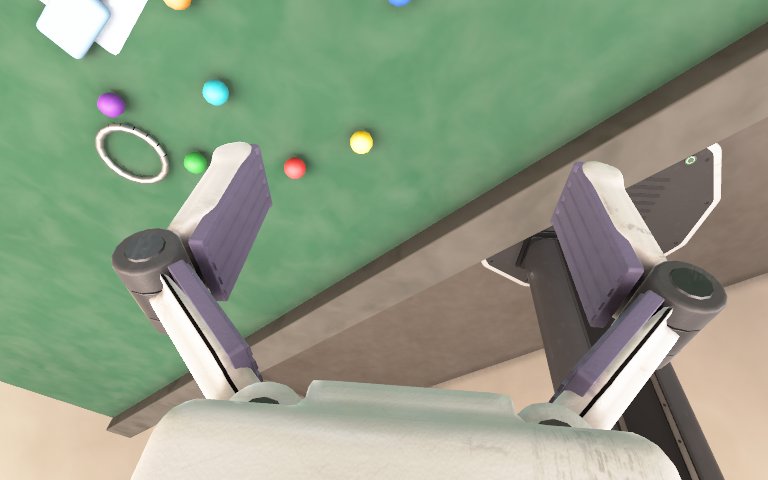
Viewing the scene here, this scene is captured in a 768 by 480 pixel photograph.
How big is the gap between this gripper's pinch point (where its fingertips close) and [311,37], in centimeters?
19.2

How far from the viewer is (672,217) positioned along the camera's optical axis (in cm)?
95.6

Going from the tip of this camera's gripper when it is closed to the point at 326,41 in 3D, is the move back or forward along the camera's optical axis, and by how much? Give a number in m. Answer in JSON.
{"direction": "forward", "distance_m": 0.142}

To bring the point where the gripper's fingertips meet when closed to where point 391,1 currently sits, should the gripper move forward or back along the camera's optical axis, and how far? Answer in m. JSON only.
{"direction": "forward", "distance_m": 0.108}

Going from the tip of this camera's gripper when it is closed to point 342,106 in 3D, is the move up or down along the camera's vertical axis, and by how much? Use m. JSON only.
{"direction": "up", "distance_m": 0.082}

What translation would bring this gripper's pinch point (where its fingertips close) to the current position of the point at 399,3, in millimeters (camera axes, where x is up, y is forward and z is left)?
(122, 108, 0)

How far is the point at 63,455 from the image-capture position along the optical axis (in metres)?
1.539

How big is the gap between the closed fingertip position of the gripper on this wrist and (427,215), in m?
0.249

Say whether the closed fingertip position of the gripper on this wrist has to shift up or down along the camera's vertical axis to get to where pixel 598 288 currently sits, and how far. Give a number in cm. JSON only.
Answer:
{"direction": "down", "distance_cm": 3.2}

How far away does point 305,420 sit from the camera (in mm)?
55

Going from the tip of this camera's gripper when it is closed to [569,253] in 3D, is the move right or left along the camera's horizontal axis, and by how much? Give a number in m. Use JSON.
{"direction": "right", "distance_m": 0.047}

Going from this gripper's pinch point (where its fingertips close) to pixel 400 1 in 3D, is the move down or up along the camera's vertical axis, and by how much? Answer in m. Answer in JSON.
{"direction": "up", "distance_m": 0.122}

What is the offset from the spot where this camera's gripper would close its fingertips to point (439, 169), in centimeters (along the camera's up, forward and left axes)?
(4.0, 20.9, -3.7)

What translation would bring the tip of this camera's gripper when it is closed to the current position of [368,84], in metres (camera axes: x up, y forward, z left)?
(0.093, 0.161, 0.020)

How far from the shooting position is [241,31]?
0.275m

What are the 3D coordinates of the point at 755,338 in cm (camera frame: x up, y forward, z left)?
(-32.5, 134.7, -122.5)

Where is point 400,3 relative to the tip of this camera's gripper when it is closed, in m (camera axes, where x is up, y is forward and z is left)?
(0.122, 0.108, -0.001)
